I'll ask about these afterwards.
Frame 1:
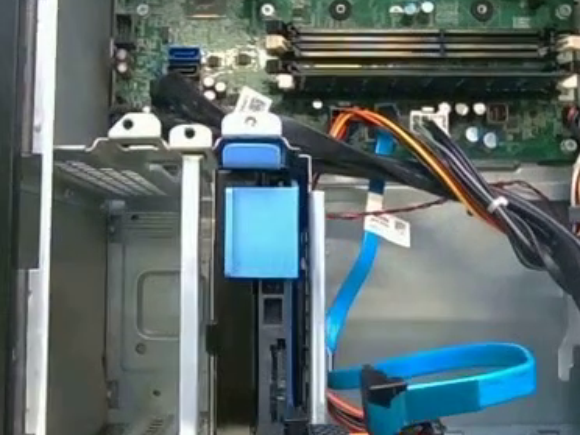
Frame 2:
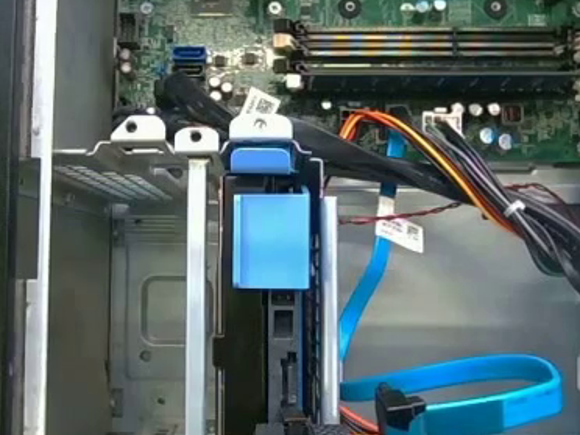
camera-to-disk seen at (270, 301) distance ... 17 cm
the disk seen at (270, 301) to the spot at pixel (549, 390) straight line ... 8 cm
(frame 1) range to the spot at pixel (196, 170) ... 18 cm
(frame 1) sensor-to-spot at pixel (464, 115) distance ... 32 cm
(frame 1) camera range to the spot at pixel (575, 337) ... 28 cm
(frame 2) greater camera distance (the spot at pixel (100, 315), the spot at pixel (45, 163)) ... the spot at pixel (100, 315)
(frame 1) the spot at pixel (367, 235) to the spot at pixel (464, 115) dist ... 10 cm
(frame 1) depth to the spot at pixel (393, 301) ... 34 cm
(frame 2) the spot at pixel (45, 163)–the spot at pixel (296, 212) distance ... 7 cm
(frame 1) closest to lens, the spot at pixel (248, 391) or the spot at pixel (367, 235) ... the spot at pixel (248, 391)
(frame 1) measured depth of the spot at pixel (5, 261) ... 16 cm
